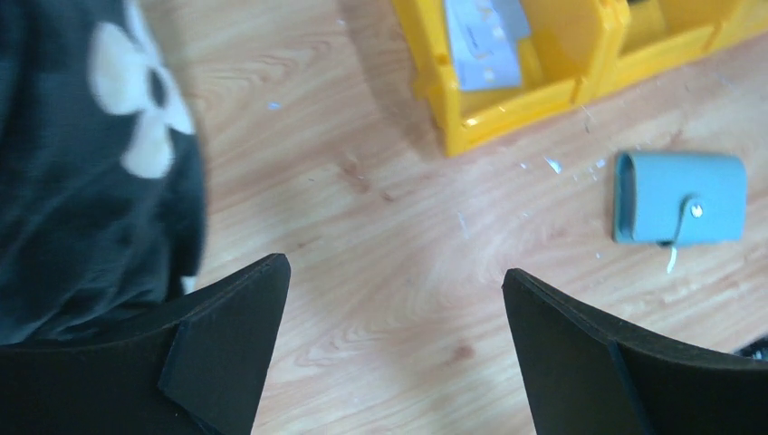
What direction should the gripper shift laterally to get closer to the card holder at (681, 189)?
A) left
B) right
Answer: B)
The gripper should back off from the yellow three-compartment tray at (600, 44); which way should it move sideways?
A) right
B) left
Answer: B)
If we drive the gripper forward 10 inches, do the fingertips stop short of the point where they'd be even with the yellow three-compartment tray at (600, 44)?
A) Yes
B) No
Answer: B)
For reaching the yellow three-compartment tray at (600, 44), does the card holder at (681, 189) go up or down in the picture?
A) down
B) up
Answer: B)
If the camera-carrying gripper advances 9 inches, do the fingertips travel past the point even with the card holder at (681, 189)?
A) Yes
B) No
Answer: A)
